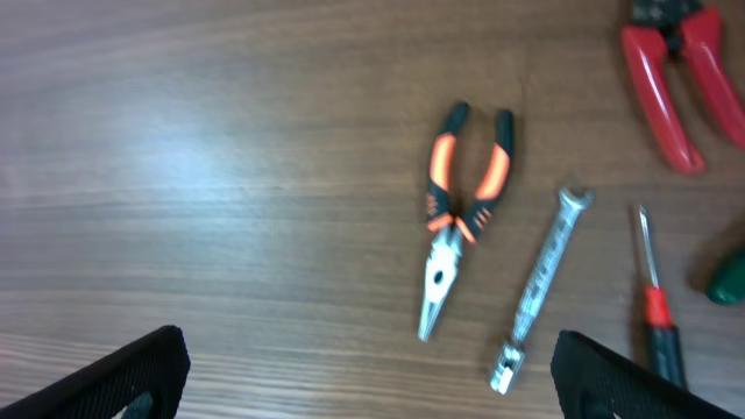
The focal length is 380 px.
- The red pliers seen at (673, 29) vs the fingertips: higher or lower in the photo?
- Higher.
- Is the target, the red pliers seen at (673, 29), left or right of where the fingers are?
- Right.
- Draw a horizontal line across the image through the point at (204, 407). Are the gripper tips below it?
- No.
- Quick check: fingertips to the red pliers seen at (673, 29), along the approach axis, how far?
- About 191 mm.
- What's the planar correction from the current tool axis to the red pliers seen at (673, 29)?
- Right: 191 mm; up: 76 mm.
